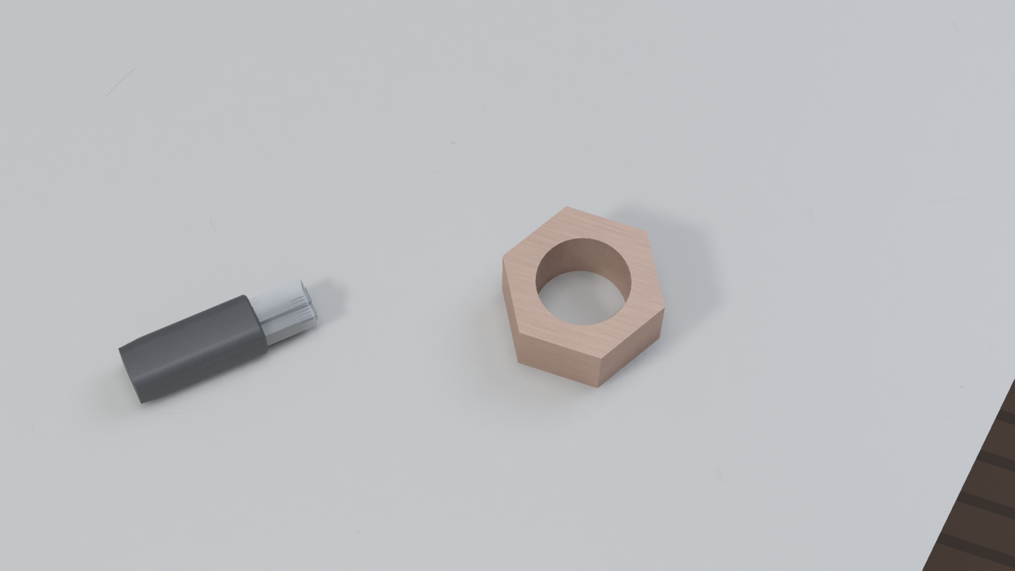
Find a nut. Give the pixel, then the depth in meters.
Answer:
(597,255), 0.658 meters

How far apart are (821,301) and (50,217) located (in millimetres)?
209

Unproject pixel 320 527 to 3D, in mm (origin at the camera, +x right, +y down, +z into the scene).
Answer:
(-48, 62, 638)

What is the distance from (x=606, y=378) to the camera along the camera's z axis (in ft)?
2.144

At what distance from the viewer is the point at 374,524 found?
0.638 meters

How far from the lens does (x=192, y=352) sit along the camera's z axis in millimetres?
643

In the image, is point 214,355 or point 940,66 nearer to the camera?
point 214,355

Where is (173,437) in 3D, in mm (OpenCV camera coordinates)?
(-87, 40, 648)

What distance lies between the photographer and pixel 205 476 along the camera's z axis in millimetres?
643

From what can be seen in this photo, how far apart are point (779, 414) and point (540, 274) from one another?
73 millimetres

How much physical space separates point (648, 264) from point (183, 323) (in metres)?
0.122

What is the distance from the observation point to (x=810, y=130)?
2.256 ft

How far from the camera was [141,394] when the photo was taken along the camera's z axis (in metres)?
0.643

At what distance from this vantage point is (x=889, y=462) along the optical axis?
2.123 ft

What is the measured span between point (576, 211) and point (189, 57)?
0.123 meters

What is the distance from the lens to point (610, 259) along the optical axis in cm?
65.6

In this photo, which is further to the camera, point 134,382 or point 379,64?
point 379,64
